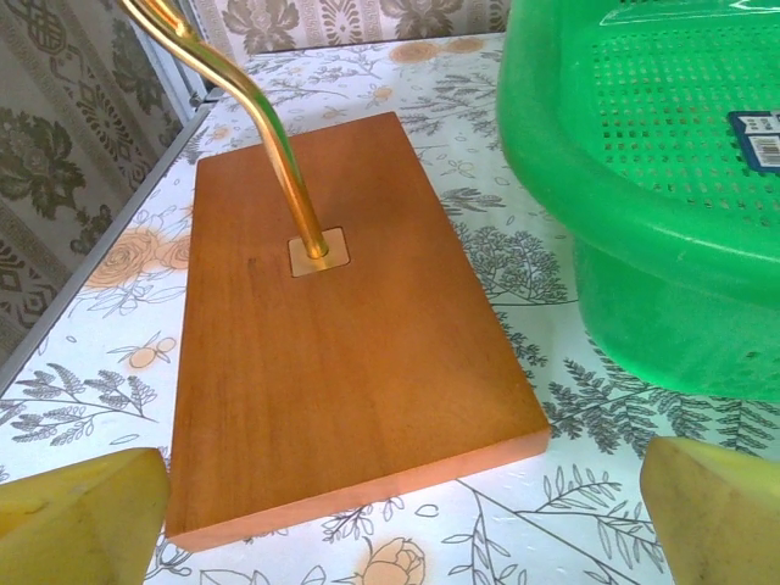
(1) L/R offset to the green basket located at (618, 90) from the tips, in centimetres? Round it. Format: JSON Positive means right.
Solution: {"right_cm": 13}
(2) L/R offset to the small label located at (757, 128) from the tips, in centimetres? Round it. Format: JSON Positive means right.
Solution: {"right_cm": 18}
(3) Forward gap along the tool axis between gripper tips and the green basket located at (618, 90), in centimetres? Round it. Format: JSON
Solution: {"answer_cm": 24}
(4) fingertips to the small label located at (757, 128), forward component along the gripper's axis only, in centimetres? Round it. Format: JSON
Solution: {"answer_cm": 19}
